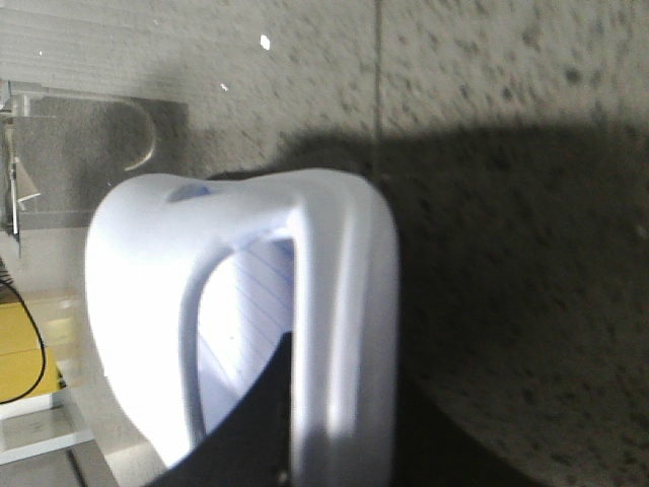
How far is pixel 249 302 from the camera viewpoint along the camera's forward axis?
15.3 centimetres

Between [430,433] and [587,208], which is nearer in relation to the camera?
[430,433]

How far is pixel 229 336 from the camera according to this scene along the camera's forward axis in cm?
17.2

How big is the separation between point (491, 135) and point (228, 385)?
12.2 cm

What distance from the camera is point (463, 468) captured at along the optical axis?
0.06m

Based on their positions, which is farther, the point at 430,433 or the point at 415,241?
the point at 415,241

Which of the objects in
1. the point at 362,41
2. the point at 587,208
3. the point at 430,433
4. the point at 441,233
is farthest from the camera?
the point at 362,41

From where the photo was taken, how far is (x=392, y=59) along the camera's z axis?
0.15m

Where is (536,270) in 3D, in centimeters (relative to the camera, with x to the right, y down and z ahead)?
(5.1, 0.9, 11.8)

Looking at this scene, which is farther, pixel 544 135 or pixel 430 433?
pixel 544 135

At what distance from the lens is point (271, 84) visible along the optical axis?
212 millimetres

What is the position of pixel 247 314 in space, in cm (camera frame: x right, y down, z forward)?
(-2.3, 2.6, 15.6)

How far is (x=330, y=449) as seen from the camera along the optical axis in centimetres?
7.7

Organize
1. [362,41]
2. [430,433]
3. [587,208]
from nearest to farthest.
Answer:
1. [430,433]
2. [587,208]
3. [362,41]

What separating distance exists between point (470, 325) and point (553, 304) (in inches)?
0.98

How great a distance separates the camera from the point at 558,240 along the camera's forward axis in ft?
0.38

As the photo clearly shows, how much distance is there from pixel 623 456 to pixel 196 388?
0.341 ft

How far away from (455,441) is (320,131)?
135mm

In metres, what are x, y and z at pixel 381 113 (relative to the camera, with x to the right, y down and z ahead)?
(0.019, -0.038, 0.159)

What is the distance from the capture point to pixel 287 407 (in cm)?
8.1

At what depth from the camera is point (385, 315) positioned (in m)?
0.09

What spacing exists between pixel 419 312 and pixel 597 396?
52mm
